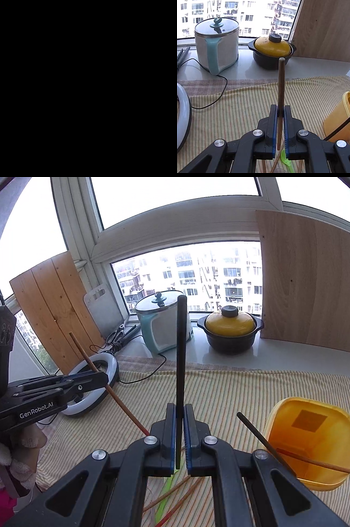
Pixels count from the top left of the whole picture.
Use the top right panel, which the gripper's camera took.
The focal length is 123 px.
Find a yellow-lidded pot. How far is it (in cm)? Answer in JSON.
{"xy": [272, 51], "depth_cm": 43.8}
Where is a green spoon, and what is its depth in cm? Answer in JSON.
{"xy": [290, 166], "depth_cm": 24.5}
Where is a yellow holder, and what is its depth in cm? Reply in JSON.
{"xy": [338, 115], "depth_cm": 28.7}
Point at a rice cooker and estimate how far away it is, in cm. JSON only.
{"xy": [217, 47], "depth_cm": 32.0}
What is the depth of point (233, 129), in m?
0.286
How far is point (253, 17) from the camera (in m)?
0.521
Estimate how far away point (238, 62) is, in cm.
47.7
